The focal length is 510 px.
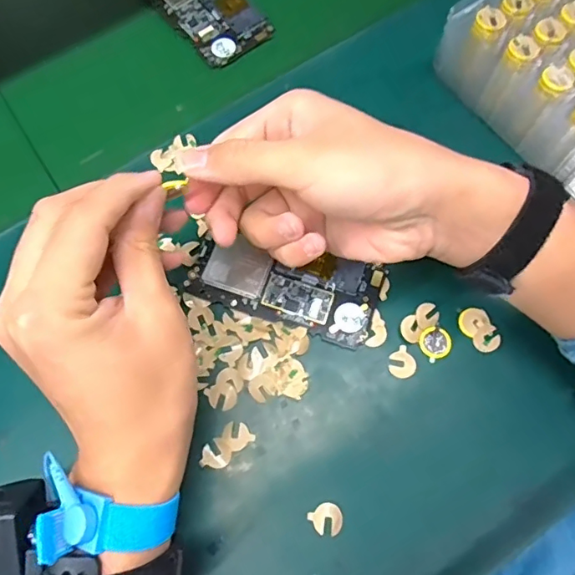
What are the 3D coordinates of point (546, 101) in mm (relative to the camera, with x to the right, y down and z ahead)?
(170, -122, 339)

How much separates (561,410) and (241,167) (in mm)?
250

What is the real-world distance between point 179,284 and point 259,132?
12.2 cm

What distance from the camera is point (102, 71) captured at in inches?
17.00

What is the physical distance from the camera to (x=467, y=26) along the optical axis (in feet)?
1.166

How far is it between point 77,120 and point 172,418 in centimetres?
29.2

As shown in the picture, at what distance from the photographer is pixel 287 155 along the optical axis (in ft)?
0.801

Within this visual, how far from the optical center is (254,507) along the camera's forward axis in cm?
30.6

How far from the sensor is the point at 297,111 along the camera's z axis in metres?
0.266

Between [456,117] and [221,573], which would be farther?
[456,117]

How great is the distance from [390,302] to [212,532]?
0.593 feet

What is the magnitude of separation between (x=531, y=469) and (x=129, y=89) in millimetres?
408

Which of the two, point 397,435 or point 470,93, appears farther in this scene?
point 470,93

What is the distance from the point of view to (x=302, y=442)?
31.8cm

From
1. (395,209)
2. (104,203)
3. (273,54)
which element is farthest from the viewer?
(273,54)

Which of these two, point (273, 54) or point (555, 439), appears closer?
point (555, 439)

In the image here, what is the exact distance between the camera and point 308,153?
9.56 inches

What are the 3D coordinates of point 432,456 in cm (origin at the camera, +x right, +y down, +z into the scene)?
(8.9, 10.4, 31.6)

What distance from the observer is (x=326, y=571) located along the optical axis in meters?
0.294

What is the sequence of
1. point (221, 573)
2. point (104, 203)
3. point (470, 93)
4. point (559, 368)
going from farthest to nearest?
point (470, 93) → point (559, 368) → point (221, 573) → point (104, 203)

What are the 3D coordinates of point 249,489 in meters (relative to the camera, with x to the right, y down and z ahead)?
(-0.023, 0.121, 0.309)

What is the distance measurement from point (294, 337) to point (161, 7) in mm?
320

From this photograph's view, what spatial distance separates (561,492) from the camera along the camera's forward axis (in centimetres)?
31.0
